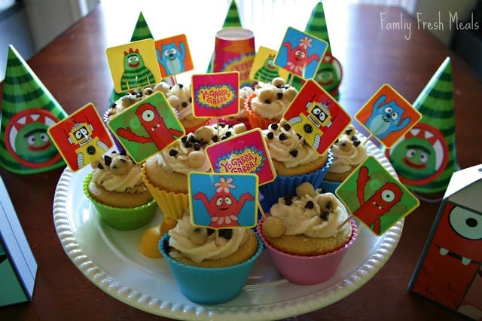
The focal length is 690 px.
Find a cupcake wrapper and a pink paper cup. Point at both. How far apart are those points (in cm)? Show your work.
Cupcake wrapper: pixel (209, 277), depth ≈ 50.0 cm
Pink paper cup: pixel (307, 263), depth ≈ 51.5 cm
Difference in the image plane ≈ 7.3 cm
Depth difference = 51.5 - 50.0 = 1.5 cm
Straight-line distance = √(difference in the image plane² + depth difference²) = √(7.3² + 1.5²) = 7.5 cm
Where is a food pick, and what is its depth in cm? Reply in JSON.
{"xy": [376, 197], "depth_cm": 50.3}
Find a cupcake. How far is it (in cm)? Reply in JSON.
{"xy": [179, 167], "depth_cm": 56.2}
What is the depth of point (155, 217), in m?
0.602
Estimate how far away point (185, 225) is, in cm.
52.1
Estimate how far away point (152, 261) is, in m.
0.550
